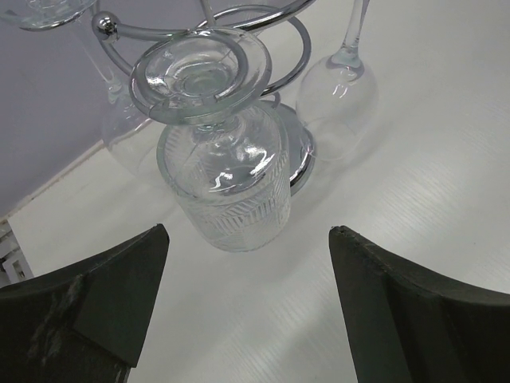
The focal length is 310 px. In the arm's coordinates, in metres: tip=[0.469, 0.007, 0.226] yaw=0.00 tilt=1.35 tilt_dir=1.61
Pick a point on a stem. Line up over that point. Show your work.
Stem: at (346, 56)
Spot straight below the gripper: (284, 299)
Error right in the picture: about 0.071 m
Error up in the picture: about 0.163 m
Picture right, in the arm's axes = (cos(yaw), sin(yaw)) = (cos(0.00), sin(0.00)) = (1.000, 0.000)
Picture up, in the arm's axes = (-sin(yaw), cos(yaw)) = (0.000, 1.000)
Move = error right * picture right + error up * picture up = 0.071 * (1.000, 0.000) + 0.163 * (0.000, 1.000) = (0.071, 0.163) m
Target = tip + move = (0.469, 0.007) + (0.071, 0.163) = (0.540, 0.170) m
Distance to move = sqrt(0.071^2 + 0.163^2) = 0.178 m
Lined up before the move (within 0.02 m)? 0.178 >= 0.02, so no
